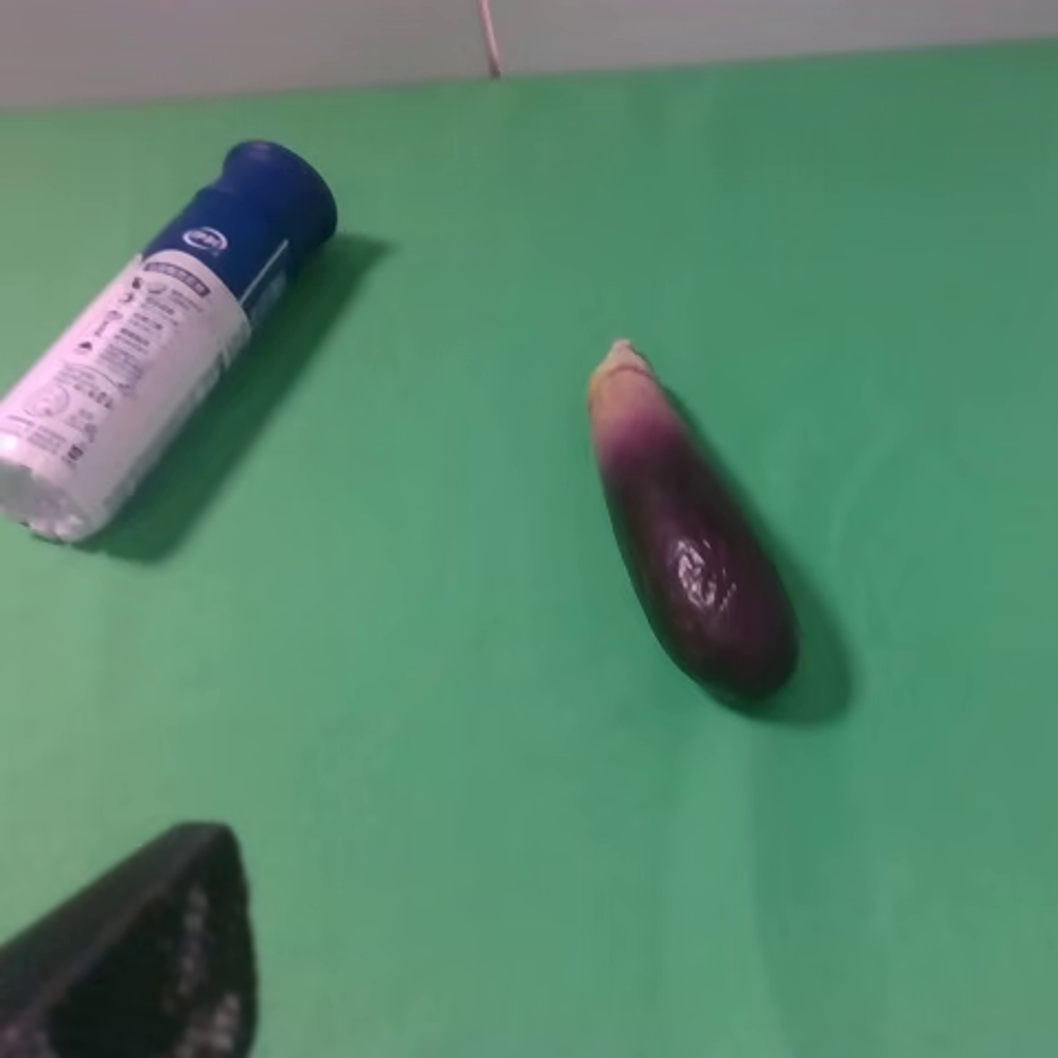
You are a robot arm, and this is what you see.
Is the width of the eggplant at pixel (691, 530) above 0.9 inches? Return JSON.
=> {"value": true}
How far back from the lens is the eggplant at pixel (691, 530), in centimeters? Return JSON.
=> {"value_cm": 40.1}
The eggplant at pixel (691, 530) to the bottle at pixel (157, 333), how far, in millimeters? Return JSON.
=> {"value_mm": 204}
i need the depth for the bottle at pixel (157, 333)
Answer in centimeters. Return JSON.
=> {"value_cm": 46.0}
